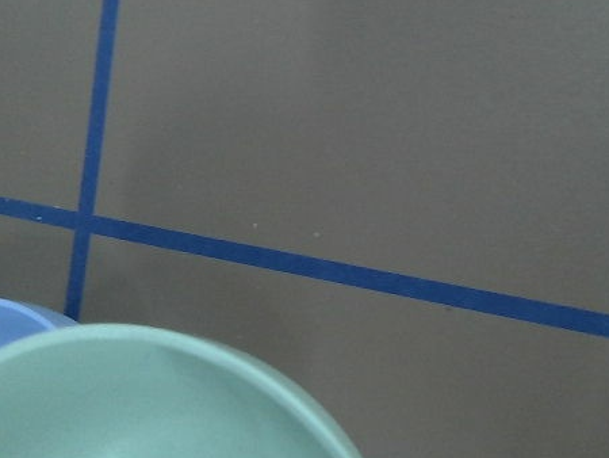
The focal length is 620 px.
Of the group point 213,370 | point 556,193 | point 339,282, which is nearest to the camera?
point 213,370

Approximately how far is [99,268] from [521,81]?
22.9 centimetres

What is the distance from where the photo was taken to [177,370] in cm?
18.4

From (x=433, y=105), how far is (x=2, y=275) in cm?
25.0

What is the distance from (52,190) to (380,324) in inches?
7.55

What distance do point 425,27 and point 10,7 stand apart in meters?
0.229

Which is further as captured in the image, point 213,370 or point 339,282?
point 339,282

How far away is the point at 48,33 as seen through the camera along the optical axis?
0.349 meters

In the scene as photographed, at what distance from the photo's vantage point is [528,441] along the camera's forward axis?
10.47 inches

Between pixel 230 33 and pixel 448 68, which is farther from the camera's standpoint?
pixel 230 33

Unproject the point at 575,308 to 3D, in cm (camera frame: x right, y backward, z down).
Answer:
(11.7, -26.1, 3.4)

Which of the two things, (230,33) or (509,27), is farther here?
(230,33)

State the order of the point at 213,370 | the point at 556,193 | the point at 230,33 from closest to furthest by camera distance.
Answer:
the point at 213,370 → the point at 556,193 → the point at 230,33

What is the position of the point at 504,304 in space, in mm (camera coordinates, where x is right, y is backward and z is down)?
(88, -271, 33)

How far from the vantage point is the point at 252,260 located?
30.9 cm

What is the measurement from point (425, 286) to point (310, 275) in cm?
5.5

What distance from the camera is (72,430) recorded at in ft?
0.621

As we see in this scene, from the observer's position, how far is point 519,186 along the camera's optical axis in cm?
27.0

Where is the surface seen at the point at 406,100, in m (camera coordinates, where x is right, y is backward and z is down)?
(0.047, -0.287, -0.059)

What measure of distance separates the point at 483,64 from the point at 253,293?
0.151 m

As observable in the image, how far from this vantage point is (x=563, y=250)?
10.37 inches

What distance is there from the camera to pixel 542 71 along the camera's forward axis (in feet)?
0.882

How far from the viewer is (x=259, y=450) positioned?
0.187m
